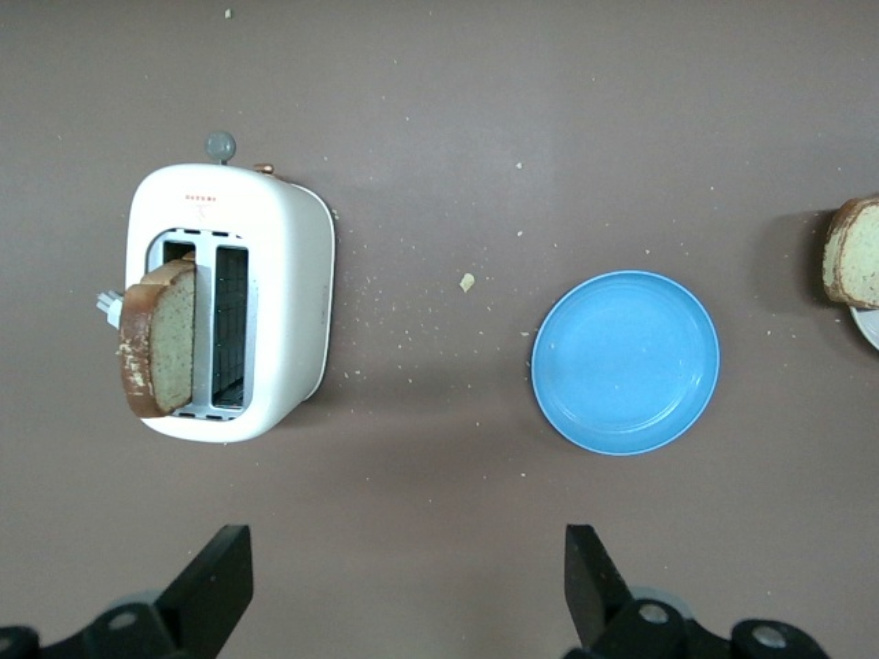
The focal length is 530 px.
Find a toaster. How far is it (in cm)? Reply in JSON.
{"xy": [261, 236], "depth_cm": 40.3}
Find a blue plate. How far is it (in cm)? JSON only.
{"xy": [626, 350], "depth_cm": 57.2}
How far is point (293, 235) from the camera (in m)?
0.42
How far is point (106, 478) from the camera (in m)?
0.60
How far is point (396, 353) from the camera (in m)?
0.58
